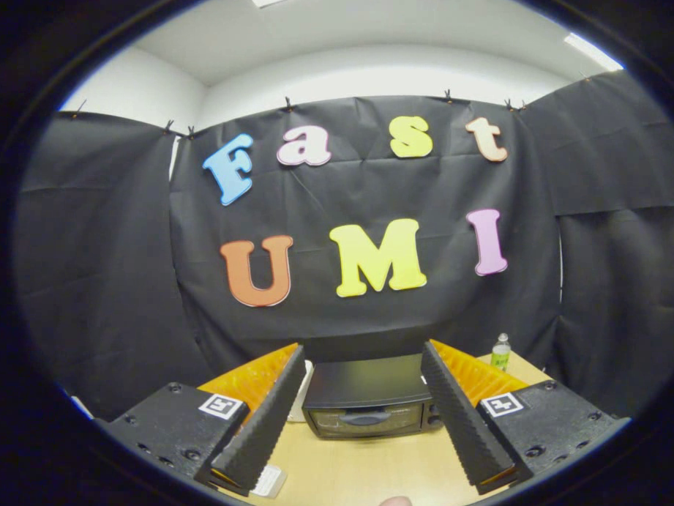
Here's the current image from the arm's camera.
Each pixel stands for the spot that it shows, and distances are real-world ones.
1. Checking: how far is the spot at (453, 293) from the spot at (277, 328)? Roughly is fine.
Approximately 0.70 meters
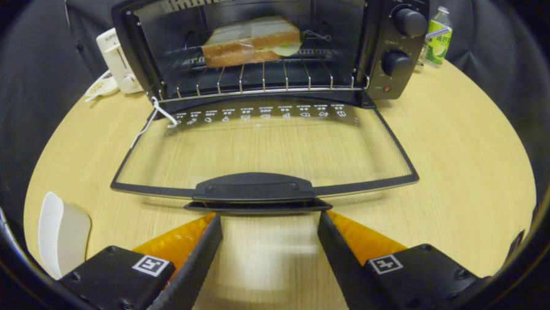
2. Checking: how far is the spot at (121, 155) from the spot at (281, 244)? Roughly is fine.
Approximately 0.23 meters
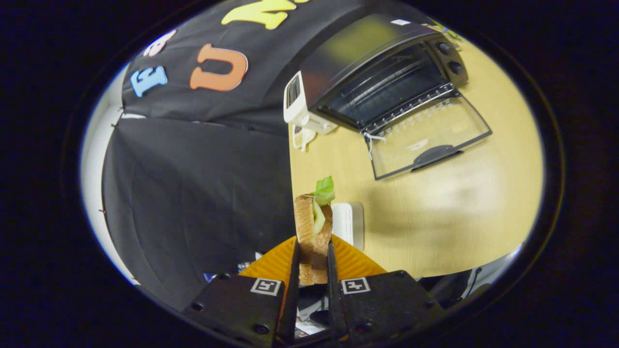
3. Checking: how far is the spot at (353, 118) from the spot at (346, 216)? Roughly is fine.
Approximately 0.25 meters
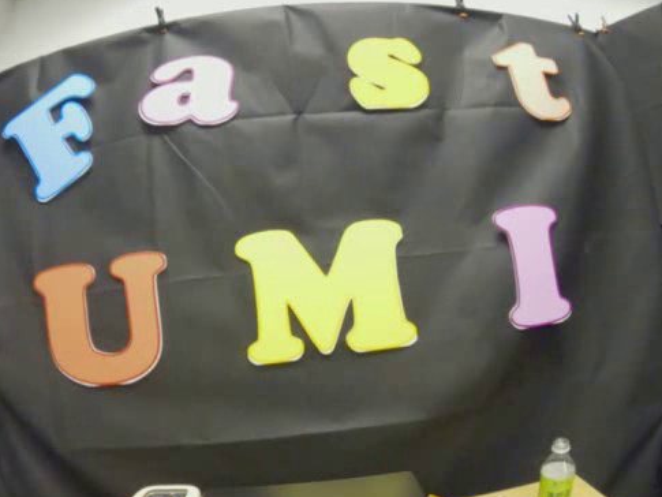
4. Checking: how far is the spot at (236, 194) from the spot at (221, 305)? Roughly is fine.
Approximately 0.27 meters
